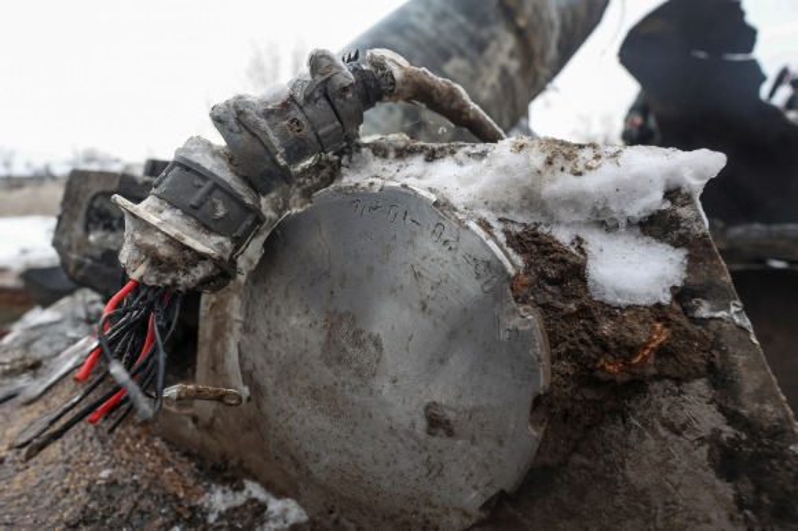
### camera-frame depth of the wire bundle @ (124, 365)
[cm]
I'd say 28.9 cm.

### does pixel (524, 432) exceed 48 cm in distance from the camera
No

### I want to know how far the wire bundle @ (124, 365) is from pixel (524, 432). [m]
Close to 0.184 m.

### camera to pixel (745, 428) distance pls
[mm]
Maybe 251 mm.

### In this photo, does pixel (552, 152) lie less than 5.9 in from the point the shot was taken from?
No

